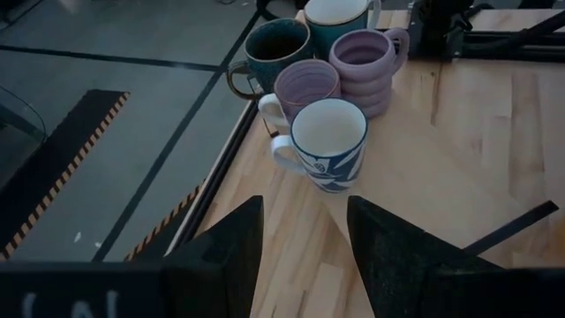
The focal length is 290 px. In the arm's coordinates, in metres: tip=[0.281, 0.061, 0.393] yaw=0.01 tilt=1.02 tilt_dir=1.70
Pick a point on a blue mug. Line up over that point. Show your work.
Blue mug: pixel (327, 140)
Where the gripper would land: below the image
Gap right in the image ≈ 0.009 m
Gap up in the image ≈ 0.156 m
Image right, in the arm's axes = (cos(yaw), sin(yaw)) = (cos(0.01), sin(0.01)) = (1.000, 0.010)
Image up, in the arm's axes = (-sin(yaw), cos(yaw)) = (-0.010, 1.000)
Move = gap right × image right + gap up × image up = 0.009 × (1.000, 0.010) + 0.156 × (-0.010, 1.000) = (0.007, 0.156) m
New position = tip + move = (0.281, 0.061) + (0.007, 0.156) = (0.288, 0.217) m
Length of the move = √(0.007² + 0.156²) = 0.156 m
Lined up before the move (within 0.02 m)? 0.156 ≥ 0.02, so no
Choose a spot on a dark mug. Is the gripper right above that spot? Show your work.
Dark mug: pixel (277, 45)
Where the gripper would land: below the image
Gap right in the image ≈ -0.051 m
Gap up in the image ≈ 0.382 m
Image right, in the arm's axes = (cos(yaw), sin(yaw)) = (cos(0.01), sin(0.01)) = (1.000, 0.010)
Image up, in the arm's axes = (-sin(yaw), cos(yaw)) = (-0.010, 1.000)
Move = gap right × image right + gap up × image up = -0.051 × (1.000, 0.010) + 0.382 × (-0.010, 1.000) = (-0.055, 0.381) m
New position = tip + move = (0.281, 0.061) + (-0.055, 0.381) = (0.226, 0.442) m
Length of the move = √((-0.055)² + 0.381²) = 0.385 m
Lined up (within 0.02 m)? 0.385 ≥ 0.02, so no
